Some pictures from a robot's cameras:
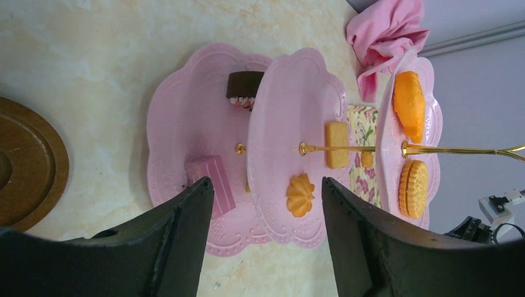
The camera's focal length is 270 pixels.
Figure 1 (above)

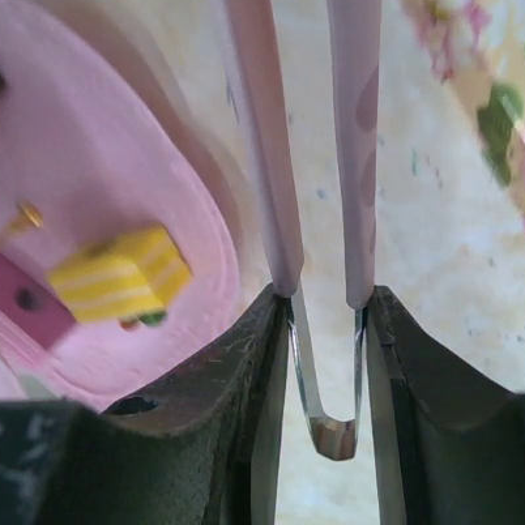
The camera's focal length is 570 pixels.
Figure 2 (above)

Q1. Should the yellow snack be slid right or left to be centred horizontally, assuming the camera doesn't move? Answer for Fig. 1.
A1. left

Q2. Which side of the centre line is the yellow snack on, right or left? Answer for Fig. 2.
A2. left

